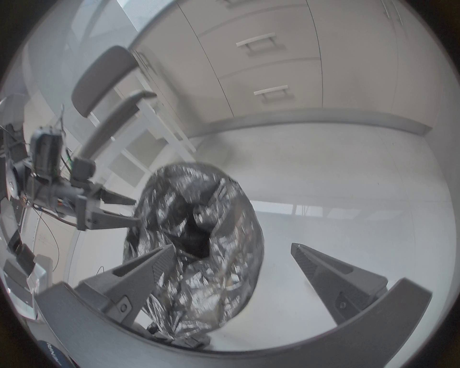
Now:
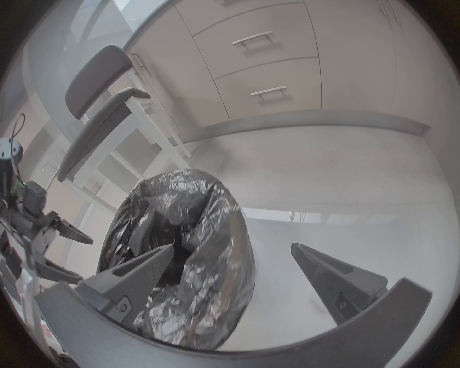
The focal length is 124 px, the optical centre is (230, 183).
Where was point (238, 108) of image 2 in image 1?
[242, 105]
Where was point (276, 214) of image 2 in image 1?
[277, 207]
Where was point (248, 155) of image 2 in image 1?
[251, 151]
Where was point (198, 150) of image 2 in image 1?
[203, 144]
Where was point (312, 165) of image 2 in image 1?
[312, 161]
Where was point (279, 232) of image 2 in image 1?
[279, 222]
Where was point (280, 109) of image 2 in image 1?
[282, 107]
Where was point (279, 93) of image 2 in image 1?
[282, 92]
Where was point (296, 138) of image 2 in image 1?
[298, 135]
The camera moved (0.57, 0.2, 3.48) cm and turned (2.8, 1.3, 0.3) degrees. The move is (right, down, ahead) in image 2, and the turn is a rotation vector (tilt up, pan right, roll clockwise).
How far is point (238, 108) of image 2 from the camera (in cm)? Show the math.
In image 1: (242, 105)
Lens distortion: too large to triangulate
Depth by eye ≈ 55.9 cm
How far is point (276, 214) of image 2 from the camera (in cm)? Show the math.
In image 1: (277, 207)
Lens distortion: small
Without the rotation = (277, 207) rotated by (-2.8, -1.3, -0.3) degrees = (274, 213)
Shift in x = 274 − 276 = -2 px, too small to triangulate
Depth by eye ≈ 36.2 cm
